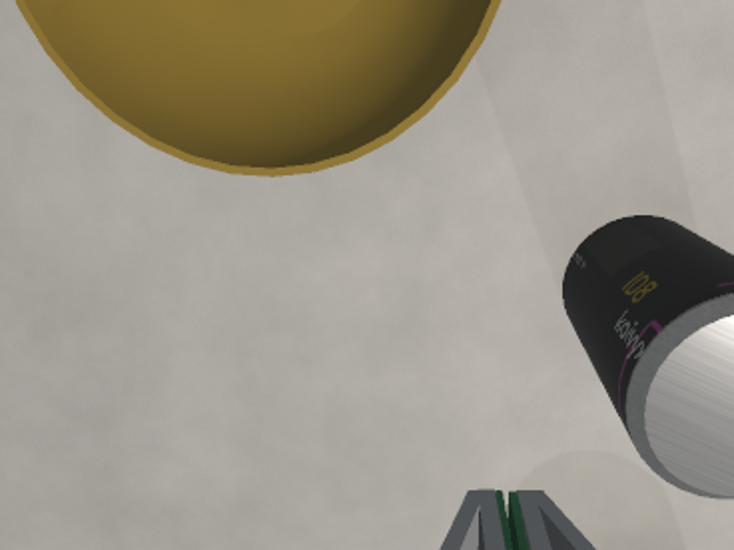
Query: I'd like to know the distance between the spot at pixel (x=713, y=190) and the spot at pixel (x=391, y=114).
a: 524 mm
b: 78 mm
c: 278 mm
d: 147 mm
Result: d
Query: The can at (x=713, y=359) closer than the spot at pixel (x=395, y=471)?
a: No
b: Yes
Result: b
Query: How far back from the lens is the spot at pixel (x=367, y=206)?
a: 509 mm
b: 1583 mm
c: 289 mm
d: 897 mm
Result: c
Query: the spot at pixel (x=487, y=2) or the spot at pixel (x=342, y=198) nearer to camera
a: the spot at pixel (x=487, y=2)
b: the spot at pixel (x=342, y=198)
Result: a
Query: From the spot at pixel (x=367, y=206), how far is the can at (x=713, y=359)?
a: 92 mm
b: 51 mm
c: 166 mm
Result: c
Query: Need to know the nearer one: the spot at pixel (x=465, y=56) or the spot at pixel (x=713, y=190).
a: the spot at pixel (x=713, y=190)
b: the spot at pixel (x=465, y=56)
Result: b
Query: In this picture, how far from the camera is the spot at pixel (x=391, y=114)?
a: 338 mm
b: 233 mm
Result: b
